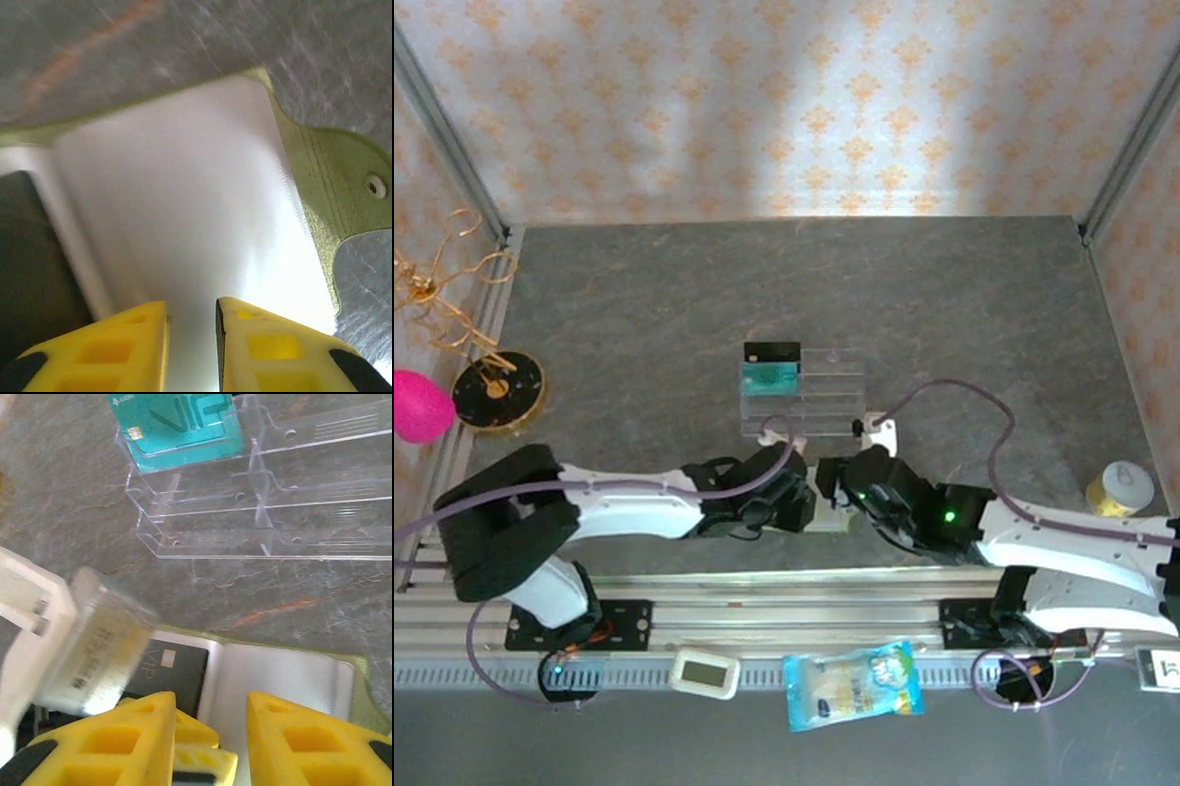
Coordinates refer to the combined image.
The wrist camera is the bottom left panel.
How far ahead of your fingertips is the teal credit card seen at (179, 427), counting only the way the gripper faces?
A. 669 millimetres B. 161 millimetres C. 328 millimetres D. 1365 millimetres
B.
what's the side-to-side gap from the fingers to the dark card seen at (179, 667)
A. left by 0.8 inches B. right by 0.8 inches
A.
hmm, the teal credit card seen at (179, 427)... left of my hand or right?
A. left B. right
A.
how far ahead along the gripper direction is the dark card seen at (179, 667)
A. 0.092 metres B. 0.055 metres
A.
